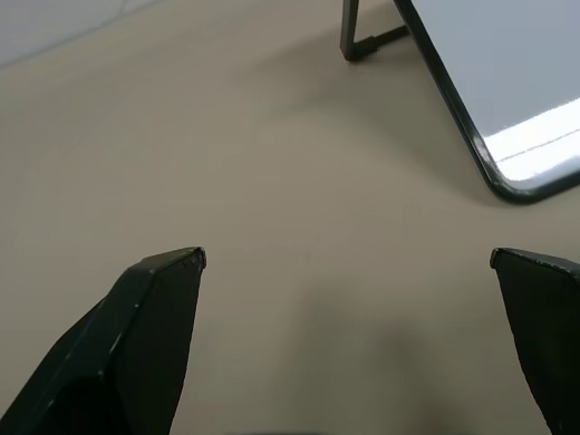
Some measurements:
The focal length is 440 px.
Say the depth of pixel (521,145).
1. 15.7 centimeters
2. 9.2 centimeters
1. 15.7 centimeters
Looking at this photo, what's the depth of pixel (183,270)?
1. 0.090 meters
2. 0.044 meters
1. 0.090 meters
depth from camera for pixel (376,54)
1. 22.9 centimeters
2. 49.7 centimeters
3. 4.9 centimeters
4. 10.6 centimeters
1. 22.9 centimeters
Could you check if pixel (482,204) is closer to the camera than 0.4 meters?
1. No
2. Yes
2. Yes
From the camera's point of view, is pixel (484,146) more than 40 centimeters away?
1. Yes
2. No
2. No
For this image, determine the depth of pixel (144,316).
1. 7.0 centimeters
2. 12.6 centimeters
1. 7.0 centimeters
